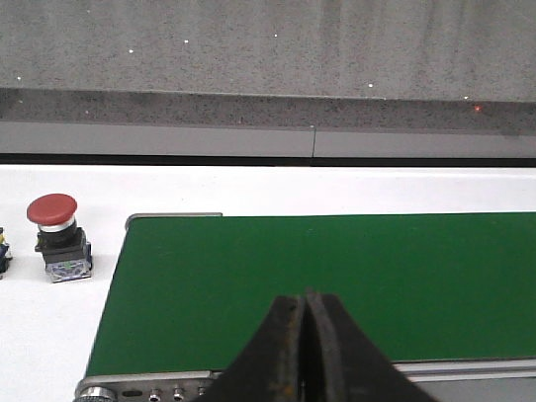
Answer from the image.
* **left or right the red button at (50,209):** Left.
* **fingertips to the red button at (50,209) along approach axis:** 28.8 centimetres.
